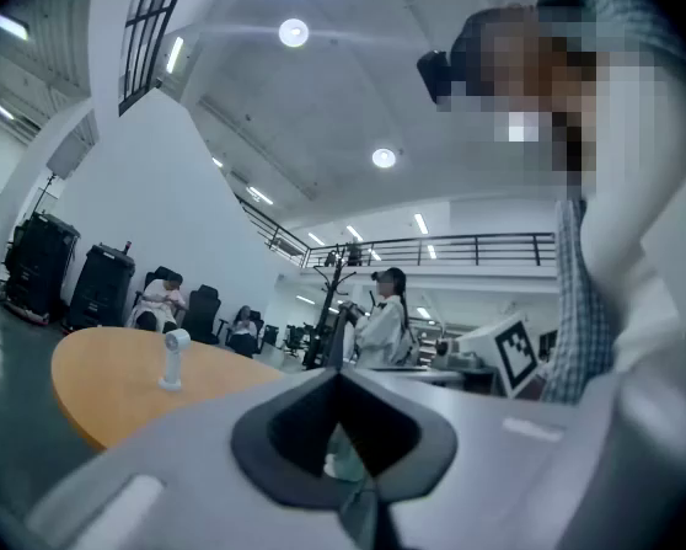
Question: Estimate the real-world distance between the surface at (310,293) and the surface at (461,163). Round it.
Answer: 5.4 m.

Question: From where the camera stands, is the surface at (405,180) or the surface at (189,166) closer?
Answer: The surface at (189,166).

Question: Which is closer to the camera if you compare the surface at (312,361) and the surface at (317,150)?
Answer: The surface at (312,361).

Question: How far is the surface at (330,134) from where the picture was taken? Round it.
Answer: 3.9 m.

Question: Is the surface at (461,163) further back in the scene than the surface at (310,293)?
Answer: No.

Question: Tell me the distance between the surface at (330,134) and the surface at (312,361). Round it.
Answer: 4.8 m.

